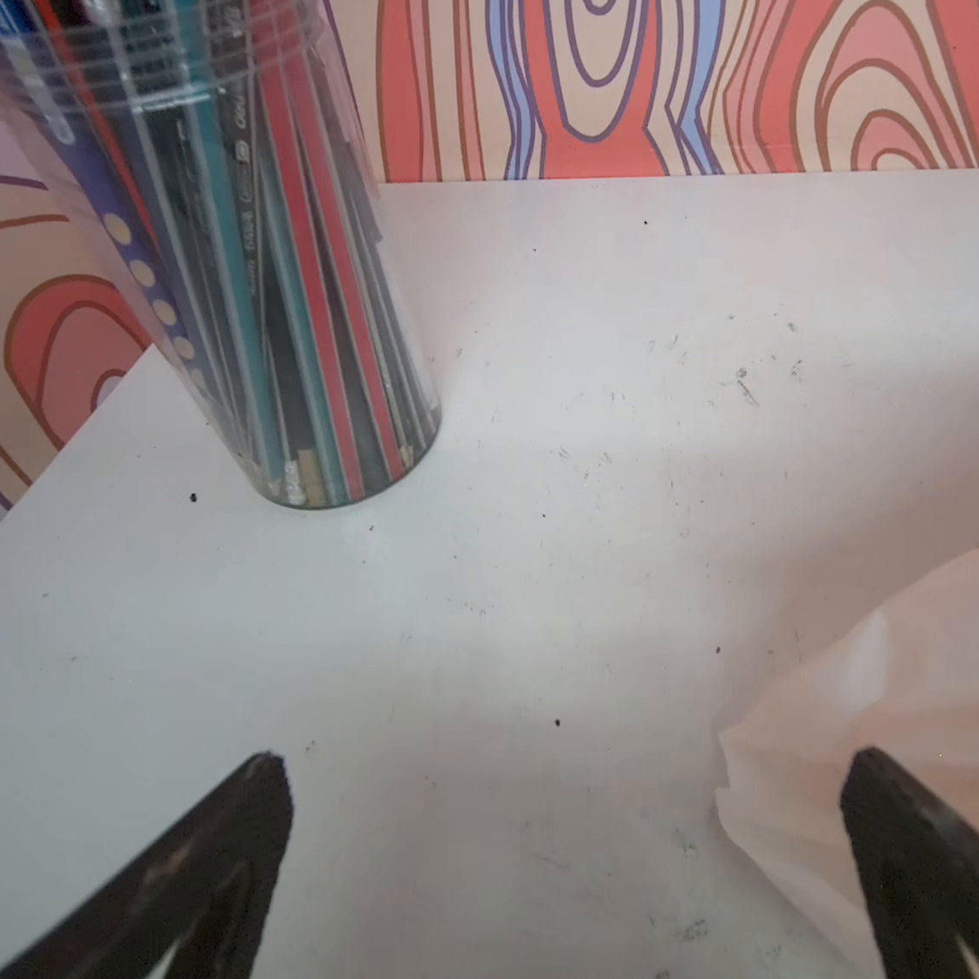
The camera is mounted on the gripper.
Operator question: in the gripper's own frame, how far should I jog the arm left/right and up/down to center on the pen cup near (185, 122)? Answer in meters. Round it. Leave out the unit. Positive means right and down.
[-0.08, -0.09]

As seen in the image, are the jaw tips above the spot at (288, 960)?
yes

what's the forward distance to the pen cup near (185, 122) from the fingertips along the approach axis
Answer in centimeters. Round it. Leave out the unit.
8

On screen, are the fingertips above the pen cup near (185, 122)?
no

